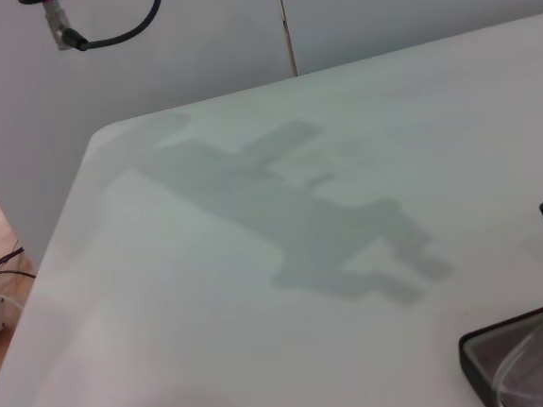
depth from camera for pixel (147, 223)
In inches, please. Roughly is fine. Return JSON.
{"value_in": 17}
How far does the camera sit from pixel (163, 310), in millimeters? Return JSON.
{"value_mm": 333}
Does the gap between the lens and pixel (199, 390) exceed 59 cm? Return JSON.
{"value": false}
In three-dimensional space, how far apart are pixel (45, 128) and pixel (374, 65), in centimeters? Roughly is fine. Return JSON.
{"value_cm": 36}
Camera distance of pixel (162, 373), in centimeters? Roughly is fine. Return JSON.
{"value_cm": 29}
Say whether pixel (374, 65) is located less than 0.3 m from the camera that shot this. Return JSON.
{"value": false}
